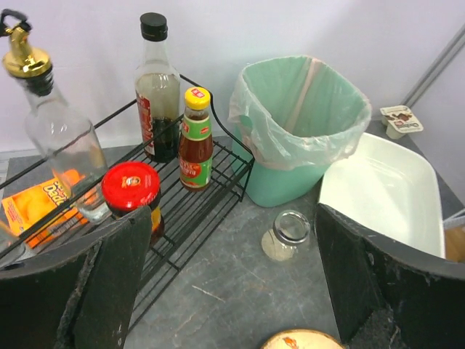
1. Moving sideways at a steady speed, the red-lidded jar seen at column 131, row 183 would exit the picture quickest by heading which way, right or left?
Left.
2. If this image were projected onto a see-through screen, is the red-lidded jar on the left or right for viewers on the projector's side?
Left.
